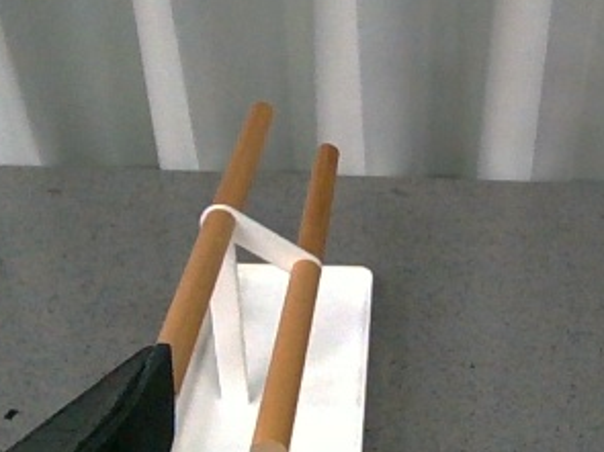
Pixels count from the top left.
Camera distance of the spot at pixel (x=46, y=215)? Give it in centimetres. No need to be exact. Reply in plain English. The range from the camera to the spot at pixel (x=46, y=215) is 67 cm.
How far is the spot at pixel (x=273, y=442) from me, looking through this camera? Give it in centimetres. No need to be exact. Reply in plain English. Along the camera's viewing axis, the spot at pixel (x=273, y=442) is 31 cm out.
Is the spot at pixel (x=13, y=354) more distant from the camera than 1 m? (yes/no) no
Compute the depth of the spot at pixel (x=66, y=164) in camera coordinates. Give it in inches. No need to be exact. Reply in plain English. The spot at pixel (x=66, y=164) appears at a camera distance of 29 in.
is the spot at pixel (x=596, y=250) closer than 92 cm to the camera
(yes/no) yes
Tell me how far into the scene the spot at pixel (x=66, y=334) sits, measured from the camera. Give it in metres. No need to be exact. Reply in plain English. The distance from the camera to the spot at pixel (x=66, y=334) is 0.55 m.
